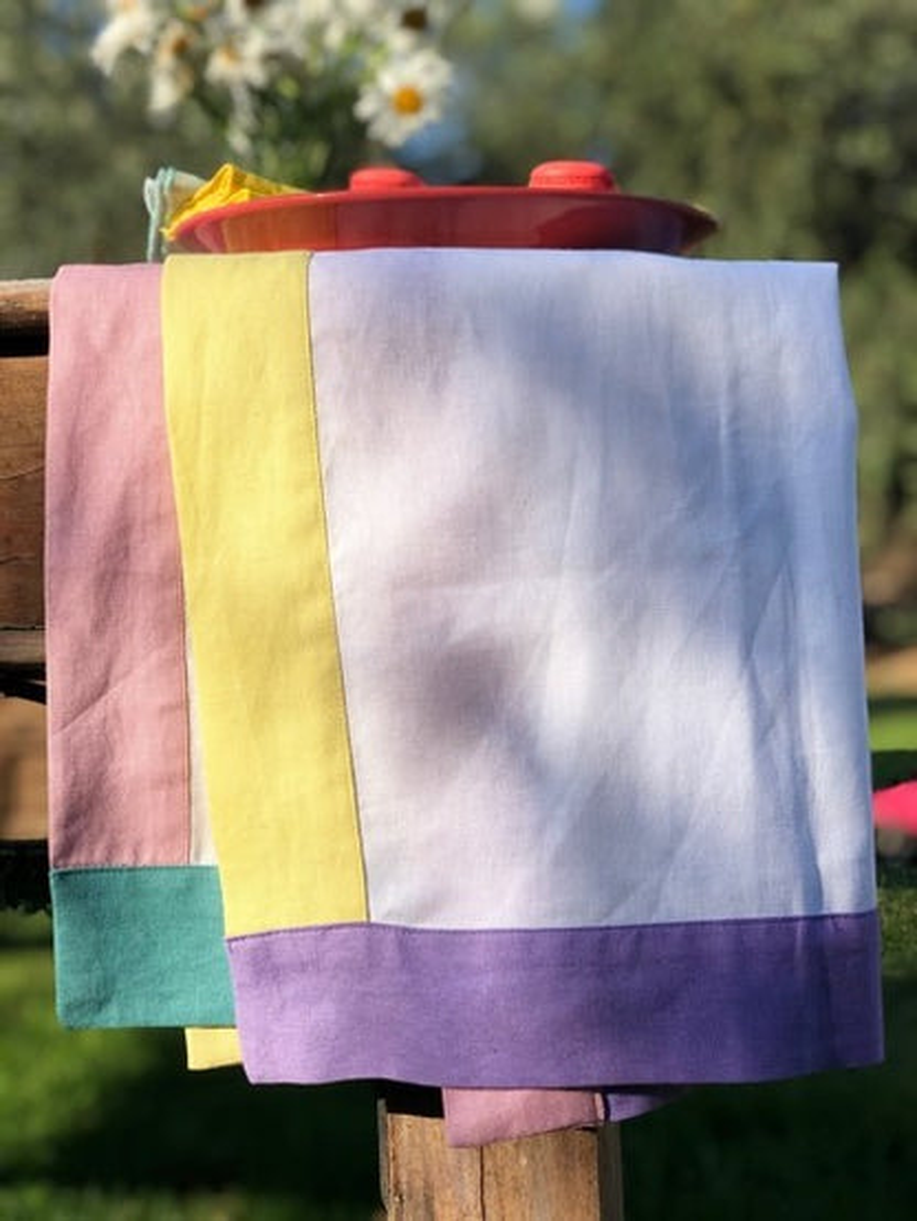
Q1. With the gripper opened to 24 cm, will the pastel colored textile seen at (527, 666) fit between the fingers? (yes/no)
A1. No.

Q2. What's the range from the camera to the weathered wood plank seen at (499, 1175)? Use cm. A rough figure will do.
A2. Around 192 cm.

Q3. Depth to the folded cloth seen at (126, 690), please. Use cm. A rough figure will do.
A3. It's 184 cm away.

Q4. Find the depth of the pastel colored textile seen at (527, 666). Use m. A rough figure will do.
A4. 1.79 m, roughly.

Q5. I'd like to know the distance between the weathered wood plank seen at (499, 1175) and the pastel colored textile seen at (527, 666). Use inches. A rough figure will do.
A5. approx 14 in

